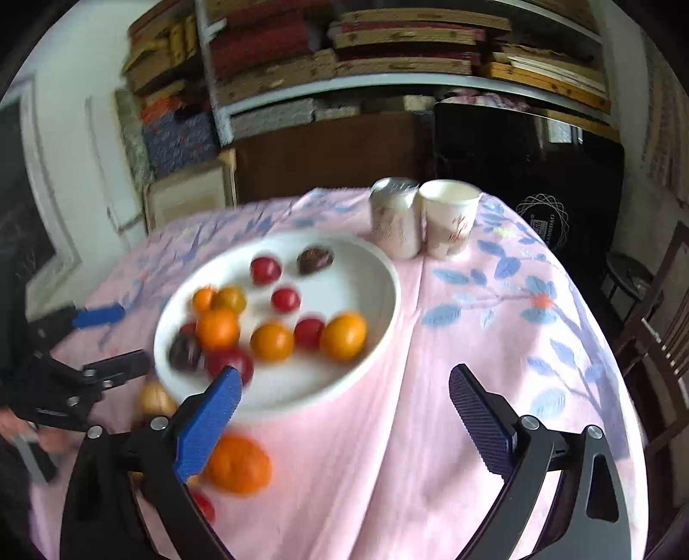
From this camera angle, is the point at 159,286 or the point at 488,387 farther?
the point at 159,286

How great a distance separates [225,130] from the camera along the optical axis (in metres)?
0.970

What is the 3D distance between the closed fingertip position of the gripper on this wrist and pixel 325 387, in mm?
68

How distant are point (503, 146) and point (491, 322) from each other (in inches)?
35.24

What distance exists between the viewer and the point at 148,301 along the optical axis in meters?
0.330

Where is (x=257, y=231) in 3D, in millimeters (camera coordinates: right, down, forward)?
(-157, -110, 442)

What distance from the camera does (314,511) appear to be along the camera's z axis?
0.420 feet

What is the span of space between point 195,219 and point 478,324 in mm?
631

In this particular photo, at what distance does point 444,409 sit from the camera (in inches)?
6.79

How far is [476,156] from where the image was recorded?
0.797 meters

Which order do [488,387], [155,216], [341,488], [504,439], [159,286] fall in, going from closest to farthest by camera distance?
[504,439] → [341,488] → [488,387] → [159,286] → [155,216]

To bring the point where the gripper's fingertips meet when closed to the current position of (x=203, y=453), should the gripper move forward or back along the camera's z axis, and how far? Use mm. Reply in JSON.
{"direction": "back", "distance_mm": 60}

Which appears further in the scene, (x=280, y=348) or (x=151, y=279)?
(x=151, y=279)

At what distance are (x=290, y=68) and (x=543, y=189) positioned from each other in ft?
3.681

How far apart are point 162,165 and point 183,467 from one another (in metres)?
1.693

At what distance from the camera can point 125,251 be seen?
1093 millimetres

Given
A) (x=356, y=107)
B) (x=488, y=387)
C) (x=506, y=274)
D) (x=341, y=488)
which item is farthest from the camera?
(x=356, y=107)

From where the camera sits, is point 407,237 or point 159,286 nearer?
point 407,237

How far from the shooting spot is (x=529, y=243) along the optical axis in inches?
11.73

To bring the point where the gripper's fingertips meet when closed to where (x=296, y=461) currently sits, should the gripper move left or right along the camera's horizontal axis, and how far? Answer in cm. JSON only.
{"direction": "left", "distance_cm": 3.6}

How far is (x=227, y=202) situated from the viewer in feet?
3.549

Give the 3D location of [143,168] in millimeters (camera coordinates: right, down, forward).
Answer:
(-1204, -745, 1091)

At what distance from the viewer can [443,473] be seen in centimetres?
13.5

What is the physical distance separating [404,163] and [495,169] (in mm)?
360

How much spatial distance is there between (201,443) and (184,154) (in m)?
1.553

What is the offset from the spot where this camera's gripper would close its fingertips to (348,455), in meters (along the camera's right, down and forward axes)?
(0.000, 0.074, 0.029)

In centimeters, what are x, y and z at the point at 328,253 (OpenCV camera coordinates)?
(-2.1, -4.7, 30.8)
